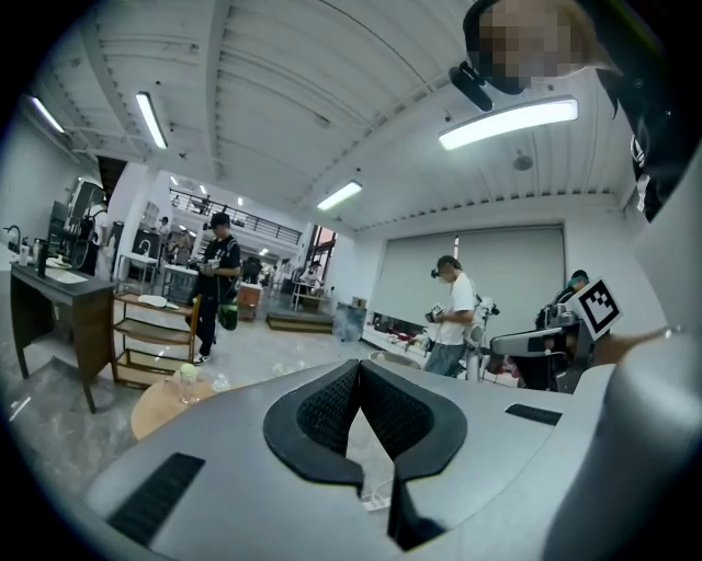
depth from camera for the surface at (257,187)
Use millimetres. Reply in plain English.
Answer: Seen from the camera, the surface at (257,187) lies at a depth of 3036 millimetres.
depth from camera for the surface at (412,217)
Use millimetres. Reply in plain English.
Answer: Seen from the camera, the surface at (412,217) lies at a depth of 3223 millimetres.
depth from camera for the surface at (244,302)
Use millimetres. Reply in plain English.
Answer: Seen from the camera, the surface at (244,302) lies at a depth of 2903 millimetres.
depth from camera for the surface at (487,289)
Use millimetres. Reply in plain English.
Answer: Seen from the camera, the surface at (487,289) lies at a depth of 2167 millimetres.
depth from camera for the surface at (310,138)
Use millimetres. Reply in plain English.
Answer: Seen from the camera, the surface at (310,138) lies at a depth of 1717 millimetres.
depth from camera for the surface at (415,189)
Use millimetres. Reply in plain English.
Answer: Seen from the camera, the surface at (415,189) lies at a depth of 2343 millimetres.
